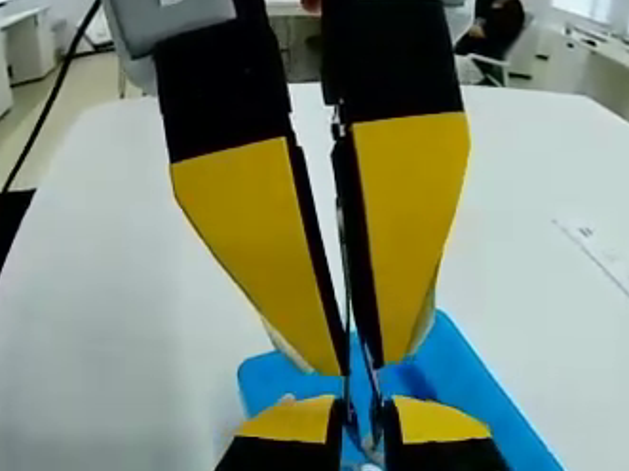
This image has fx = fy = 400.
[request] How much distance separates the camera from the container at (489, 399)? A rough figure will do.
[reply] 19 centimetres.
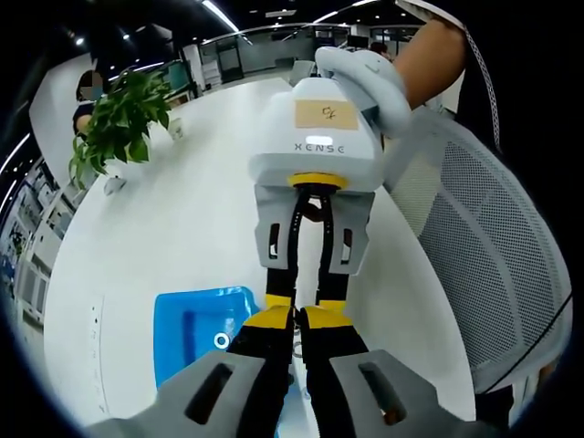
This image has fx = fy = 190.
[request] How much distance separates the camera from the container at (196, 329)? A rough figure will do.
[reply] 19 centimetres.
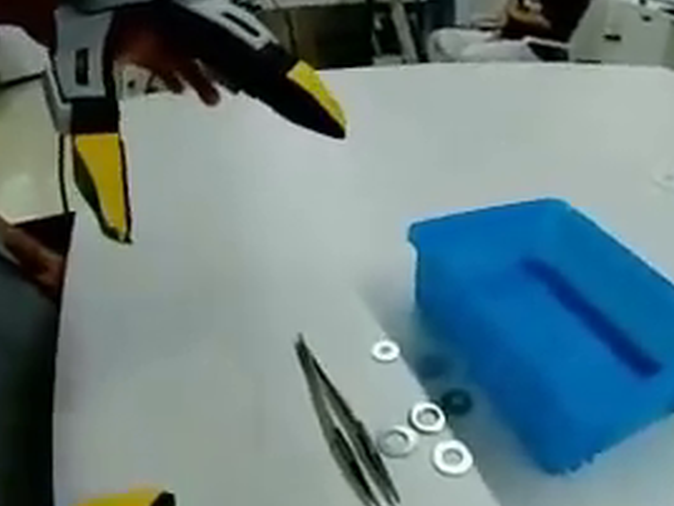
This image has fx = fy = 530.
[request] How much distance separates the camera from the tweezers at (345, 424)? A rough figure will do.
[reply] 26 centimetres.
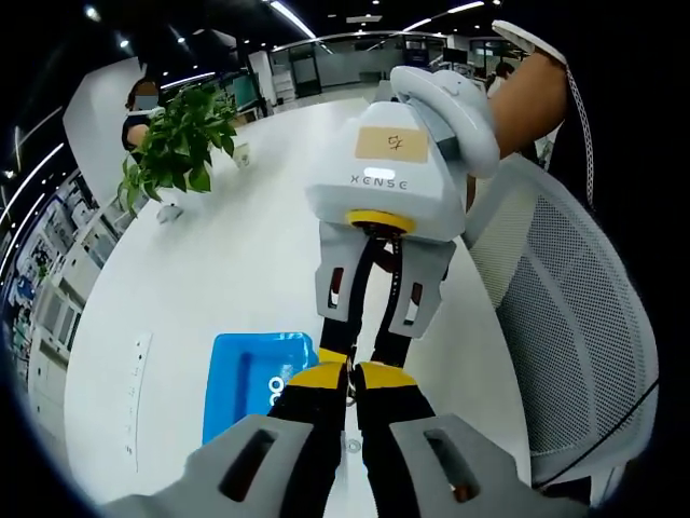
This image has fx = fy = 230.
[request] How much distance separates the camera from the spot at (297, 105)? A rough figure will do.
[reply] 414 centimetres.
